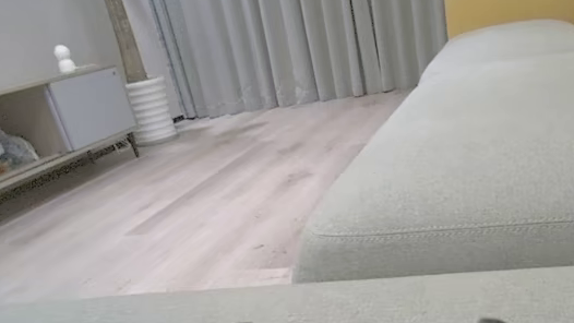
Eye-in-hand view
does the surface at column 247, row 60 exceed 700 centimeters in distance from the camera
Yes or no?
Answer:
No
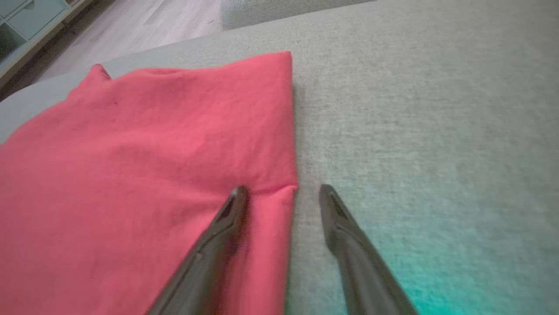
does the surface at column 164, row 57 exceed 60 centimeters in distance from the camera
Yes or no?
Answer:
No
